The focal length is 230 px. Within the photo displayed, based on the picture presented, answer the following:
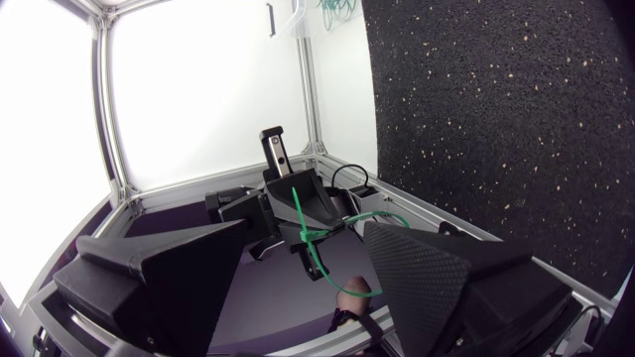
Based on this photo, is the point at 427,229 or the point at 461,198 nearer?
the point at 461,198

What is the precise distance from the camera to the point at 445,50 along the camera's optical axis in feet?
0.878

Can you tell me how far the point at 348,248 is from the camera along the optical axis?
5.805 feet

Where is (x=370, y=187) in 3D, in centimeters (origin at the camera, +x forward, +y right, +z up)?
(51.8, 14.7, -4.9)

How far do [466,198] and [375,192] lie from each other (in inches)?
8.96

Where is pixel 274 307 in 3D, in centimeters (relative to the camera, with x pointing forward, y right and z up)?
(125.8, -22.1, -92.0)

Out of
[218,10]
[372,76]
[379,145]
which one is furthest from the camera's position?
[218,10]

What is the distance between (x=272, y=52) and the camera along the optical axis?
729mm

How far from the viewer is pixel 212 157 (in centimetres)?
74.8

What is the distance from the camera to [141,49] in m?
0.547

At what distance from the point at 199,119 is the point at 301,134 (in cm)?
37.7

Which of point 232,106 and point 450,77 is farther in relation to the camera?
point 232,106

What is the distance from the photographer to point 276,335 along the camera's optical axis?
1.054 meters

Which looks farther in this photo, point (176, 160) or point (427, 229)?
point (176, 160)

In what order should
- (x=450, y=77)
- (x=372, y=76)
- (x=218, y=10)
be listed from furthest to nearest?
(x=218, y=10) > (x=372, y=76) > (x=450, y=77)

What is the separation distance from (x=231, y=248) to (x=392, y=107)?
1.410 feet

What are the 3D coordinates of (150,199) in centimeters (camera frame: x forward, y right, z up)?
(65.5, -56.1, -11.6)

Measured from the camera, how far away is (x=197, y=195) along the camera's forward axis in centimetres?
71.7

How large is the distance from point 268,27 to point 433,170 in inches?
28.13

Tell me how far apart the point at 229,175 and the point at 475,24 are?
2.525 feet

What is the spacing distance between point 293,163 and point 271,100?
0.788ft

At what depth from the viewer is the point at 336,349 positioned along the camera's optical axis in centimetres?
17.8

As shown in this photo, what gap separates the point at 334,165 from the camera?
2.308 ft
